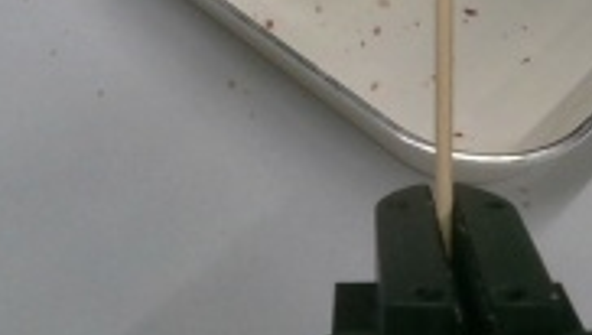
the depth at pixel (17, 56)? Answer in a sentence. Pixel (17, 56) is at a depth of 179 mm.
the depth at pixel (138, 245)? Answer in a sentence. Pixel (138, 245) is at a depth of 149 mm.
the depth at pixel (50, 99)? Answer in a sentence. Pixel (50, 99) is at a depth of 172 mm.
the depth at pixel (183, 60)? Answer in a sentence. Pixel (183, 60) is at a depth of 178 mm.
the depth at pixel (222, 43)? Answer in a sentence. Pixel (222, 43) is at a depth of 181 mm.
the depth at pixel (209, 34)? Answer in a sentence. Pixel (209, 34) is at a depth of 183 mm.
